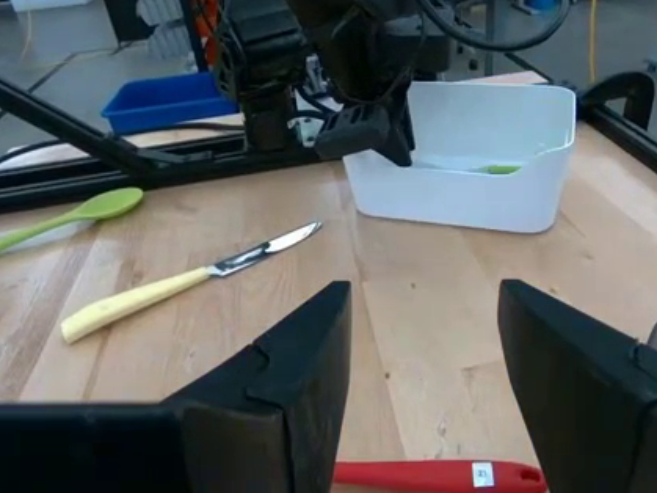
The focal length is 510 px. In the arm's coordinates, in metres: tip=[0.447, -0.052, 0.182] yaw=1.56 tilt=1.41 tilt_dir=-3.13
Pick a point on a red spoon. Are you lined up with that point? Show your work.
Red spoon: at (460, 470)
Spot straight below the gripper: below the picture
Gap right in the picture ≈ 0.014 m
Gap up in the picture ≈ 0.070 m
Picture right, in the arm's axes = (cos(yaw), sin(yaw)) = (cos(1.56), sin(1.56)) = (0.011, 1.000)
Picture up, in the arm's axes = (-sin(yaw), cos(yaw)) = (-1.000, 0.011)
Move = gap right * picture right + gap up * picture up = 0.014 * (0.011, 1.000) + 0.070 * (-1.000, 0.011) = (-0.070, 0.015) m
Target = tip + move = (0.447, -0.052) + (-0.070, 0.015) = (0.377, -0.037) m
Distance to move = sqrt((-0.070)^2 + 0.015^2) = 0.072 m
Lined up (within 0.02 m)? 0.072 >= 0.02, so no
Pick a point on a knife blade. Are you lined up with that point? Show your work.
Knife blade: at (115, 306)
Spot straight below the gripper: below the picture
Gap right in the picture ≈ -0.223 m
Gap up in the picture ≈ 0.207 m
Picture right, in the arm's axes = (cos(yaw), sin(yaw)) = (cos(1.56), sin(1.56)) = (0.011, 1.000)
Picture up, in the arm's axes = (-sin(yaw), cos(yaw)) = (-1.000, 0.011)
Move = gap right * picture right + gap up * picture up = -0.223 * (0.011, 1.000) + 0.207 * (-1.000, 0.011) = (-0.209, -0.221) m
Target = tip + move = (0.447, -0.052) + (-0.209, -0.221) = (0.238, -0.273) m
Distance to move = sqrt((-0.209)^2 + (-0.221)^2) = 0.304 m
Lined up (within 0.02 m)? 0.304 >= 0.02, so no
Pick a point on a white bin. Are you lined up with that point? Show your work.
White bin: at (485, 124)
Spot straight below the gripper: below the picture
Gap right in the picture ≈ 0.087 m
Gap up in the picture ≈ 0.404 m
Picture right, in the arm's axes = (cos(yaw), sin(yaw)) = (cos(1.56), sin(1.56)) = (0.011, 1.000)
Picture up, in the arm's axes = (-sin(yaw), cos(yaw)) = (-1.000, 0.011)
Move = gap right * picture right + gap up * picture up = 0.087 * (0.011, 1.000) + 0.404 * (-1.000, 0.011) = (-0.403, 0.091) m
Target = tip + move = (0.447, -0.052) + (-0.403, 0.091) = (0.044, 0.039) m
Distance to move = sqrt((-0.403)^2 + 0.091^2) = 0.413 m
Lined up (within 0.02 m)? 0.413 >= 0.02, so no
